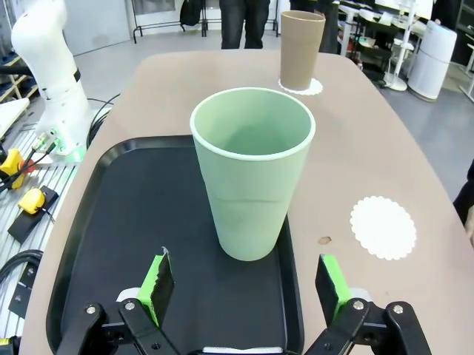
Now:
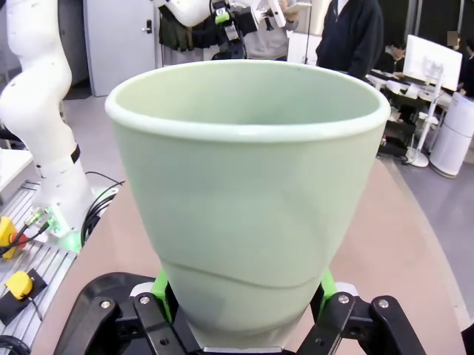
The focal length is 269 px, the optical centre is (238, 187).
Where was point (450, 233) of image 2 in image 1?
[432, 150]
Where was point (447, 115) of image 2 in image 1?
[423, 42]
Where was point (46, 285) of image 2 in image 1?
[58, 196]
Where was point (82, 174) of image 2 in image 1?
[83, 94]
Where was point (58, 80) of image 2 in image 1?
[61, 9]
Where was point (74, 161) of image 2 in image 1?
[76, 80]
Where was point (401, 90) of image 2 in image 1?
[374, 18]
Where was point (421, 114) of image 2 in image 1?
[395, 40]
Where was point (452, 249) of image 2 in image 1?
[435, 165]
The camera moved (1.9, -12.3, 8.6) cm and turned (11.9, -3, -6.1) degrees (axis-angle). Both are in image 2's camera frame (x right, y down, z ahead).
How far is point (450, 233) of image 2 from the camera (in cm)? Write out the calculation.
Match in image 1: (432, 150)
Lens distortion: too large to triangulate
Estimated depth ~ 158.6 cm
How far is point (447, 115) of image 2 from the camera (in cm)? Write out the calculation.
Match in image 1: (423, 42)
Lens distortion: too large to triangulate
Estimated depth ~ 208.2 cm
